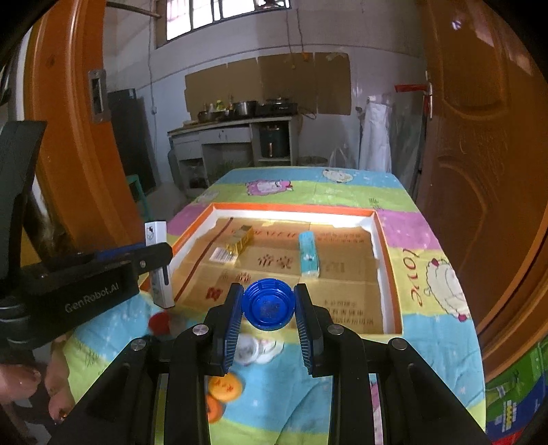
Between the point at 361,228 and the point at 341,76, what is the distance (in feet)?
6.452

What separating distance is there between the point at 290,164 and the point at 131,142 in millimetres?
2048

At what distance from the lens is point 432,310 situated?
188 mm

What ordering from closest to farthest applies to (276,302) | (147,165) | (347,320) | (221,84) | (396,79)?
(276,302), (347,320), (396,79), (221,84), (147,165)

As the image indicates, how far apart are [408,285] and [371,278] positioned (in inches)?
2.13

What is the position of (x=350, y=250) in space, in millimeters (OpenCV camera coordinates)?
(115, 23, 289)

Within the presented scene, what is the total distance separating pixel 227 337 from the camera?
0.231ft

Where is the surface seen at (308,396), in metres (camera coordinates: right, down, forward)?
(0.034, 0.141, 0.143)

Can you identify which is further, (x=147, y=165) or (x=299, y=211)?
(x=147, y=165)

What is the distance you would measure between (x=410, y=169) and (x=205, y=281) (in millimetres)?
1442

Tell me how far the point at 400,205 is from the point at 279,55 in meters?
2.025

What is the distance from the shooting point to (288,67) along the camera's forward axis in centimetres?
157.4

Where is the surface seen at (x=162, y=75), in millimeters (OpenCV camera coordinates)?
(-1358, -1998, 1831)

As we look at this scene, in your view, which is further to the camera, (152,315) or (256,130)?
(256,130)

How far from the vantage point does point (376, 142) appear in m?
1.170

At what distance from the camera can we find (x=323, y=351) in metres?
0.065

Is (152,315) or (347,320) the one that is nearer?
(347,320)

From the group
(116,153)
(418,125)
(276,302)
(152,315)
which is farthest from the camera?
(418,125)

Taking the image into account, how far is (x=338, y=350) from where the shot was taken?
6.3cm

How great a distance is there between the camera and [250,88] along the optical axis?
5.855ft

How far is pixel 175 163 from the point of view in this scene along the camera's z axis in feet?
6.989

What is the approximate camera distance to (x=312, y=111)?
1.776 m

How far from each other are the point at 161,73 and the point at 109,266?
2.979 meters
